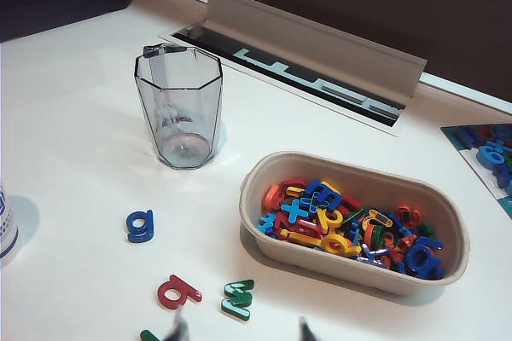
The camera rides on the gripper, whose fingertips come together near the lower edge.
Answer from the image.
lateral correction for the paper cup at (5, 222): left
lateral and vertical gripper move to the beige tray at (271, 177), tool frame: left: 2 millimeters, then down: 111 millimeters
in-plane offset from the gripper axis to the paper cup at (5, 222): left: 202 millimeters, then down: 102 millimeters
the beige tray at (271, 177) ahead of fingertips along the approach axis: 253 millimeters
